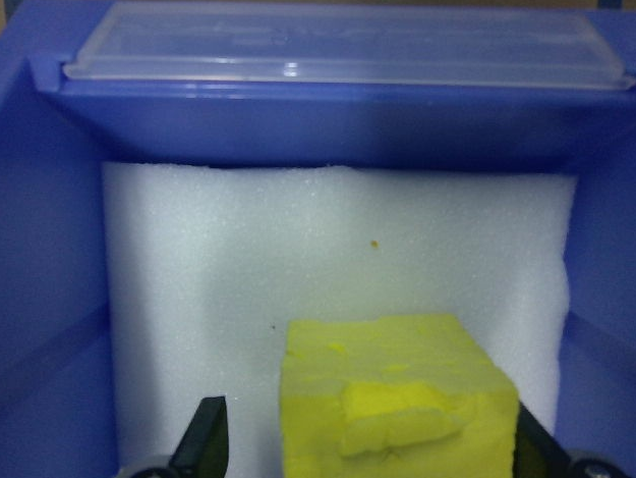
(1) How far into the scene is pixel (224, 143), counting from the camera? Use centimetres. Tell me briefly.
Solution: Roughly 15.7 cm from the viewpoint.
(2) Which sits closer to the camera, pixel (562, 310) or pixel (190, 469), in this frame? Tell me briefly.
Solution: Pixel (190, 469), it seems.
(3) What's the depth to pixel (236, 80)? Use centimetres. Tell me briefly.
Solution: I'd estimate 13.0 cm.
